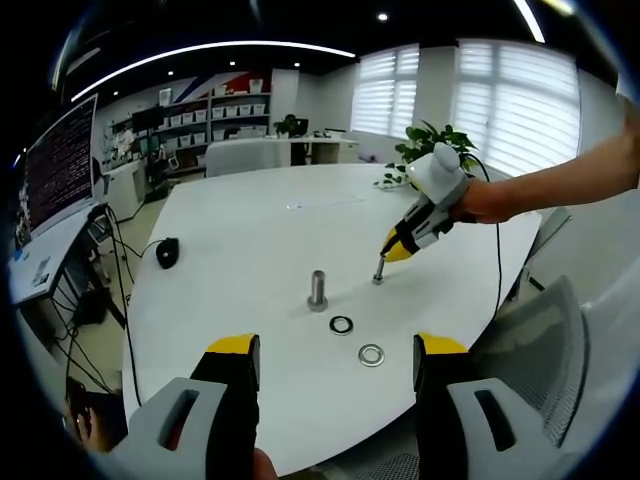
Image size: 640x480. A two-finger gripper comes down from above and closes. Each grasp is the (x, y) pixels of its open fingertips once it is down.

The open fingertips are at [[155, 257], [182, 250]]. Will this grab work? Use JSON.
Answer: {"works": true}

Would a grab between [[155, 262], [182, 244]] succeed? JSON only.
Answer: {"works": true}

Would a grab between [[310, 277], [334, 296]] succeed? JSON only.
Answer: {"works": true}

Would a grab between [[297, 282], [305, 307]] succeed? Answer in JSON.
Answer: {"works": false, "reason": "misses"}

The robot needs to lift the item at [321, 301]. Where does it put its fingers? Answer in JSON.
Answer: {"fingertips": [[305, 287], [330, 288]]}

